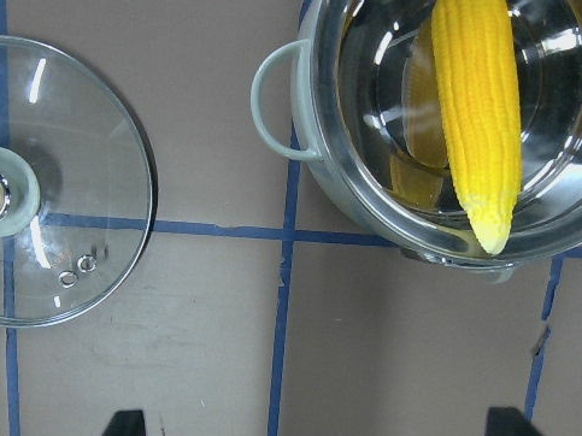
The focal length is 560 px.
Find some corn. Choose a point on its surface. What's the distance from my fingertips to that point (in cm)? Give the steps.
Where the fingertips would meet: pixel (314, 424), depth: about 15.9 cm
Corn: pixel (476, 75), depth: about 35.4 cm
Forward = object depth - fingertip depth = 35.4 - 15.9 = 19.5 cm
Right of the fingertips: about 11.6 cm
Down from the fingertips: about -17.2 cm
Straight-line distance = sqrt(forward^2 + right^2 + down^2) = sqrt(19.5^2 + 11.6^2 + (-17.2)^2) = 28.5 cm
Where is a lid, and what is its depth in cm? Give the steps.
Pixel: (18, 180)
Edges: (16, 37), (16, 325)
Apparent size = 325 - 37 = 288 px
True size: about 23.6 cm
Depth = focal length * true size / apparent size = 560 * 23.6 / 288 = 45.9 cm
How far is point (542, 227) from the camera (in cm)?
35.9
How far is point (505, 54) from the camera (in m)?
0.354
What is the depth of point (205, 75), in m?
0.452
